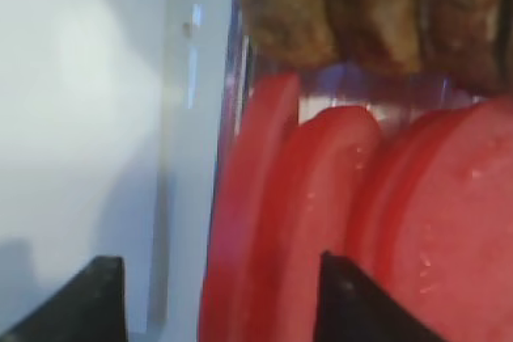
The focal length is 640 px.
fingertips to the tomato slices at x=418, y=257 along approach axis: 41 mm
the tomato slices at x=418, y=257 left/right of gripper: Right
